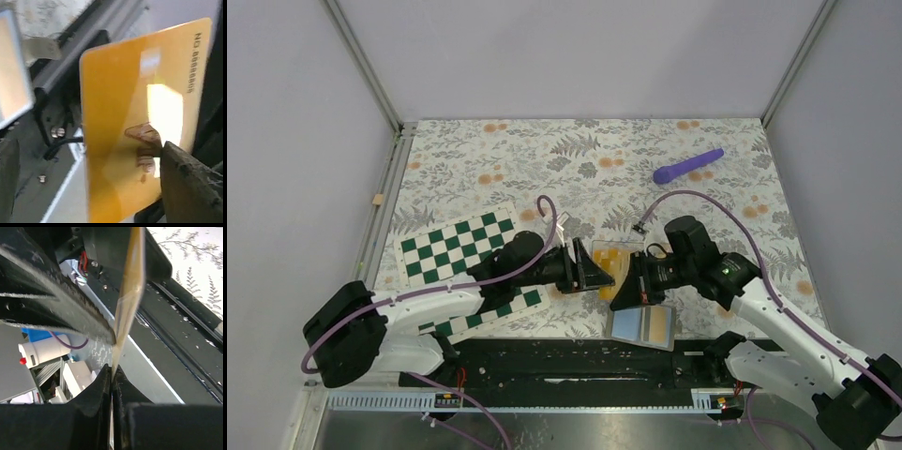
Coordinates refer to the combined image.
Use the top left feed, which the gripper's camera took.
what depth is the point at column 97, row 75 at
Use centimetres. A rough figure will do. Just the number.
12
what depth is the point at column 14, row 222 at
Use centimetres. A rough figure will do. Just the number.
36
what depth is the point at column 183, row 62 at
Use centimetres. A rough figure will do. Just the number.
14
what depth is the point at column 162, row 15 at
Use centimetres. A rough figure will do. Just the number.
72
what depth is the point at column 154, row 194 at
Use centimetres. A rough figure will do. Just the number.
17
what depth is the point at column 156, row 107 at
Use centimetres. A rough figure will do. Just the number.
14
